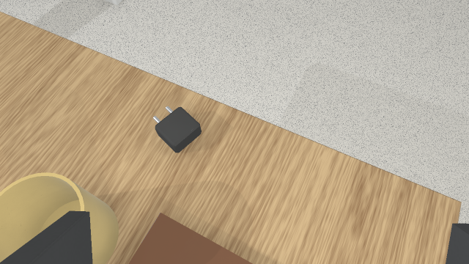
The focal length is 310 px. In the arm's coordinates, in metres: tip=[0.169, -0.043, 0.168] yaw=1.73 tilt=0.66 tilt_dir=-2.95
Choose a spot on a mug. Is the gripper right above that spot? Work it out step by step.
Mug: pixel (47, 204)
Spot straight below the gripper: below the picture
Gap right in the picture ~ -0.202 m
Gap up in the picture ~ 0.060 m
Picture right, in the arm's axes = (cos(yaw), sin(yaw)) = (cos(1.73), sin(1.73)) = (-0.159, 0.987)
Picture up, in the arm's axes = (-sin(yaw), cos(yaw)) = (-0.987, -0.159)
Move = gap right * picture right + gap up * picture up = -0.202 * (-0.159, 0.987) + 0.060 * (-0.987, -0.159) = (-0.027, -0.209) m
New position = tip + move = (0.169, -0.043) + (-0.027, -0.209) = (0.142, -0.252) m
Length of the move = sqrt((-0.027)**2 + (-0.209)**2) = 0.211 m
Lined up (within 0.02 m)? 0.211 >= 0.02, so no
